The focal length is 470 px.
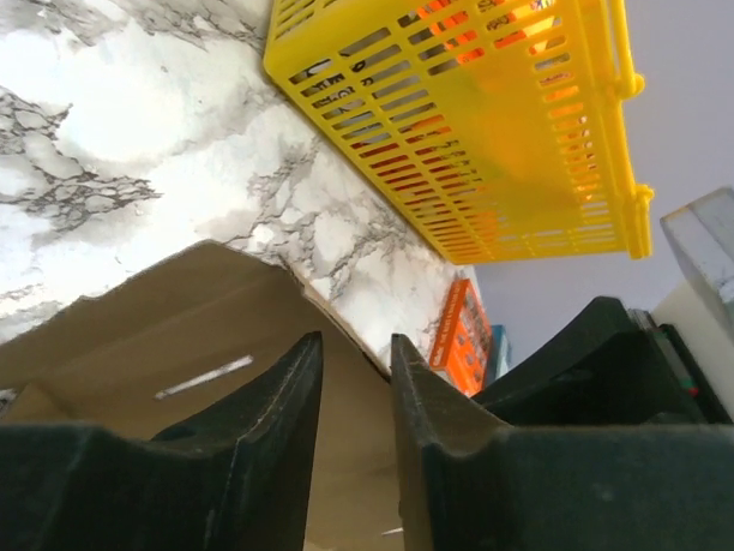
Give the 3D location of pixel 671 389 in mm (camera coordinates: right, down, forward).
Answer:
(111, 41, 166)

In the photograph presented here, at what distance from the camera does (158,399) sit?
0.19 metres

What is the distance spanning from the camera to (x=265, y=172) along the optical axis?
0.35 m

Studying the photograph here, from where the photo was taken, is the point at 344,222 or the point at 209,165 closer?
the point at 209,165

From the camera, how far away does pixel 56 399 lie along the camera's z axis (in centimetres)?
19.4

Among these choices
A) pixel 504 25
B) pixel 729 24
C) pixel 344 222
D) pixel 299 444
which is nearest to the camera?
pixel 299 444

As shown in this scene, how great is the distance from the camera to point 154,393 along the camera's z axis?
0.19m

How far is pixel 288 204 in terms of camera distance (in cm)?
36.4

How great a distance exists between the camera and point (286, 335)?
0.16 metres

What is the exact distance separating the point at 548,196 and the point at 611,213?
0.07 metres

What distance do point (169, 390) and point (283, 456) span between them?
0.388 ft

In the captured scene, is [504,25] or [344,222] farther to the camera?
[344,222]

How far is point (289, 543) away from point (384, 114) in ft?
1.12

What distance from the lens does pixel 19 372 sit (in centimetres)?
18.1

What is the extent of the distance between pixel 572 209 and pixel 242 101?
330mm

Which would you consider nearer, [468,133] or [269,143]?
[269,143]

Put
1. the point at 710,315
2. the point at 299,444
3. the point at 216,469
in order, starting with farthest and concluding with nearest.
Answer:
the point at 710,315 → the point at 299,444 → the point at 216,469

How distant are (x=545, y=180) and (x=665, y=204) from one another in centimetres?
34.3

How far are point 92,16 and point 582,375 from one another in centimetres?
30.1

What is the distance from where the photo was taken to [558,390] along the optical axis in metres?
0.20

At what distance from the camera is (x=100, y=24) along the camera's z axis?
0.826 ft

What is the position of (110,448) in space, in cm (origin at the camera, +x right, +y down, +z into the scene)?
(-2.1, 1.4, 3.8)

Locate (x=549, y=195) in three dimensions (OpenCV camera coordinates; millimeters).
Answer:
(178, -78, 454)
